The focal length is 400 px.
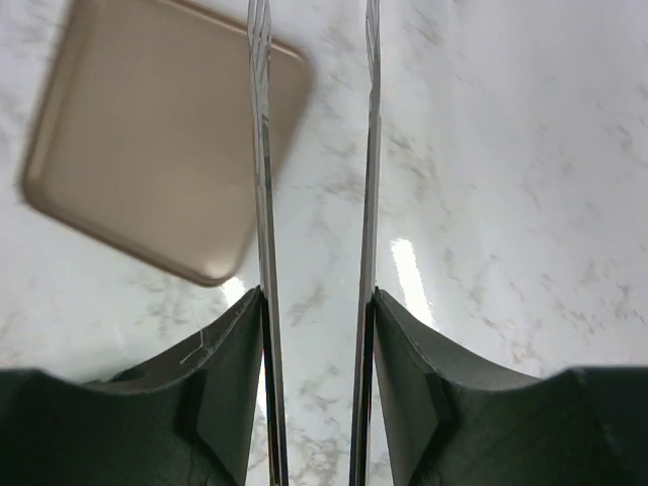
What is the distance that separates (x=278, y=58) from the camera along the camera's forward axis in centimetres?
27.9

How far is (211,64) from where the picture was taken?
0.944 feet

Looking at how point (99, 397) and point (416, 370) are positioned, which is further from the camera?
point (416, 370)

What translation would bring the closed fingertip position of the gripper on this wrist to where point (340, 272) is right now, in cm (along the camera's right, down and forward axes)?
(1.6, 0.1, 14.8)

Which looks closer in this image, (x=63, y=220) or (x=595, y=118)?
(x=595, y=118)

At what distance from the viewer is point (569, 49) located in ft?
0.867

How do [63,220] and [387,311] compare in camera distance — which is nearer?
[387,311]

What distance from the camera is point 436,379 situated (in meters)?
0.068

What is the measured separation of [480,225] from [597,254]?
0.084 metres

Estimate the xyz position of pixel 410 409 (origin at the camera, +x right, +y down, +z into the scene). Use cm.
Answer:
(1.9, 3.5, 8.4)

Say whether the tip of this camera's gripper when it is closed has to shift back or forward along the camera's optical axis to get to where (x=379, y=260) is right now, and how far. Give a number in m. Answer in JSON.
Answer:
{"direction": "forward", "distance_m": 0.144}

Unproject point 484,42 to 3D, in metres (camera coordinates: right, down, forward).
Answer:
(0.111, -0.138, 0.269)

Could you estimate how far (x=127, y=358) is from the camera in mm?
323

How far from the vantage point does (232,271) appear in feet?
0.996

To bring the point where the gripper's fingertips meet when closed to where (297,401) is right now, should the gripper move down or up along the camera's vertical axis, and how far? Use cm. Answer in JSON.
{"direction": "down", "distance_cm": 10.3}

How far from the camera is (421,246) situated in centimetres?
28.8

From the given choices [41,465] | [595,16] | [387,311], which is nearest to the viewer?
[41,465]

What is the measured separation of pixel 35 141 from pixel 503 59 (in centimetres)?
35.6

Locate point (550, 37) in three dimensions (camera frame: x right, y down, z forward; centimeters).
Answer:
(15.4, -13.9, 26.5)

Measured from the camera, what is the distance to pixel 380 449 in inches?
12.15

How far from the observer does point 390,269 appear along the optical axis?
0.293 m

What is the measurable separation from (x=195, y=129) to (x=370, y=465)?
29.3 centimetres

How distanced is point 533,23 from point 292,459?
36.7cm

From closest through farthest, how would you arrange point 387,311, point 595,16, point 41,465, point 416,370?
point 41,465 < point 416,370 < point 387,311 < point 595,16

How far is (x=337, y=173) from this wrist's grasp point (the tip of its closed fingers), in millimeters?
158

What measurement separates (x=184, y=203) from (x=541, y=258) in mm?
265

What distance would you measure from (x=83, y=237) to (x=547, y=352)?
0.367 m
